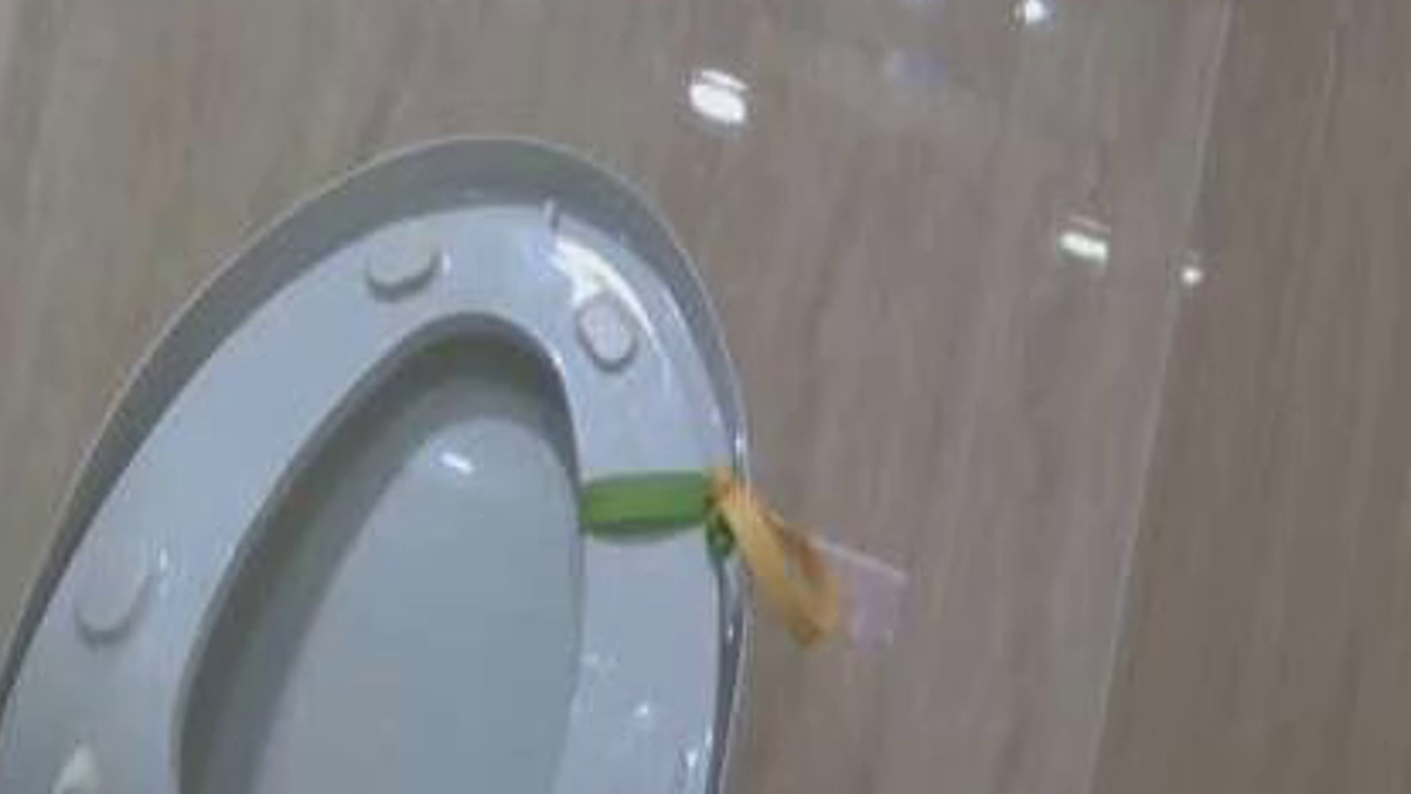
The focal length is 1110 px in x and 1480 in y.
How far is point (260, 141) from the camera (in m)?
0.95
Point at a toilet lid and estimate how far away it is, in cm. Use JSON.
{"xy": [342, 649], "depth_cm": 65.6}
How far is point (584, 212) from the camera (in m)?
0.71
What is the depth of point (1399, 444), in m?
0.57
